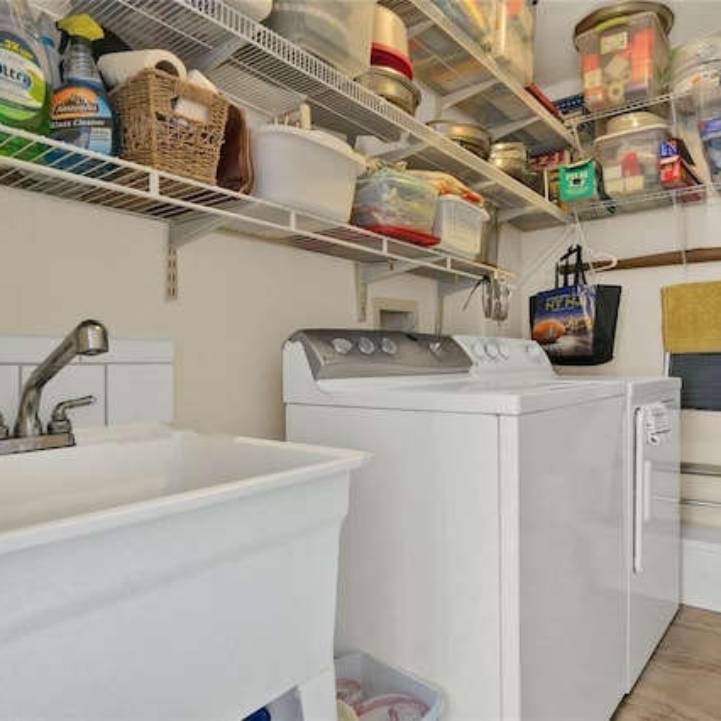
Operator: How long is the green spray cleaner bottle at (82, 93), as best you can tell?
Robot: About 0.28 meters, I think.
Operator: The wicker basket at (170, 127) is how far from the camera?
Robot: Looks like 1.25 meters.
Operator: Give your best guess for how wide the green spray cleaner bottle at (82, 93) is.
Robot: Just about 0.10 meters.
